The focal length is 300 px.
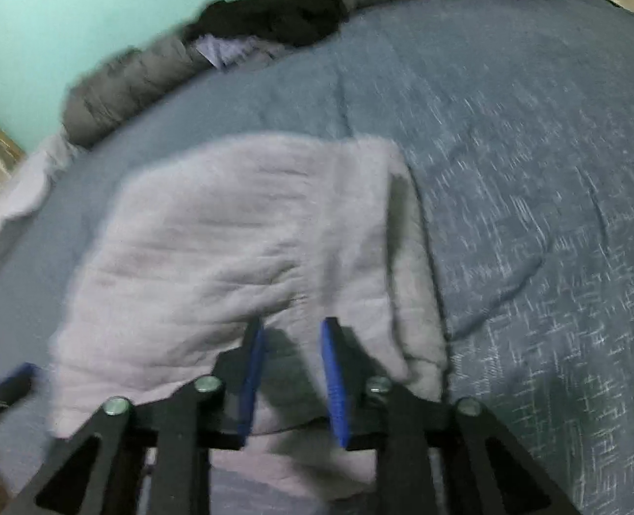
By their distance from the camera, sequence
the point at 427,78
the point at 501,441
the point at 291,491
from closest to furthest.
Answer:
1. the point at 501,441
2. the point at 291,491
3. the point at 427,78

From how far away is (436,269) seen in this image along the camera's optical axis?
17.5 centimetres

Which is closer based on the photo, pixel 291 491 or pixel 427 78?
pixel 291 491

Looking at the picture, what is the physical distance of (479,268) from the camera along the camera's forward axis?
16.4cm

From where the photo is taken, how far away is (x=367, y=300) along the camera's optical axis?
0.464 feet

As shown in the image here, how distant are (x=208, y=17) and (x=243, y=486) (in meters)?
0.889

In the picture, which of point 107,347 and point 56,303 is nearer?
point 107,347

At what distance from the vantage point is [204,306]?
0.482 feet

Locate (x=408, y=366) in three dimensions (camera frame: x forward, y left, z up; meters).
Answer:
(0.128, -0.043, -0.050)

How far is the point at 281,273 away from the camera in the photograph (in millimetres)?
153

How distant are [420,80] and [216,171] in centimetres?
27.3

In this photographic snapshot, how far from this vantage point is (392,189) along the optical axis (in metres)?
0.174

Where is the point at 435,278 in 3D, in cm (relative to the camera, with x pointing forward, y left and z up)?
(17.3, -7.2, -1.3)

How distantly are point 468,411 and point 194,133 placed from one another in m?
0.506

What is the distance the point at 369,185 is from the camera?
0.169 m

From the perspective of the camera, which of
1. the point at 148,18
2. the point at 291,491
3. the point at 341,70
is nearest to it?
the point at 291,491

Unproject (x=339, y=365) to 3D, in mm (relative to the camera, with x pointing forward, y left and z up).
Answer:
(94, -8, -35)

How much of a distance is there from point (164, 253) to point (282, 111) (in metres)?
0.274

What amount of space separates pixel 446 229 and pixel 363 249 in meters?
0.074

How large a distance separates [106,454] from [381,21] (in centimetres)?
72.7

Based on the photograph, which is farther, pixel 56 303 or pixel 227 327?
pixel 56 303

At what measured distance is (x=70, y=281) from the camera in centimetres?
33.4

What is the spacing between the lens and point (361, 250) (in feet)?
0.492
